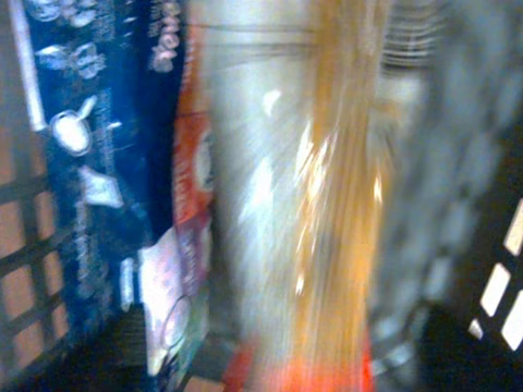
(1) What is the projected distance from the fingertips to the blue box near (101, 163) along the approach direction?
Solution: 2.3 inches
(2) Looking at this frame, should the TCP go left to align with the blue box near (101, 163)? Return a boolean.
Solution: true
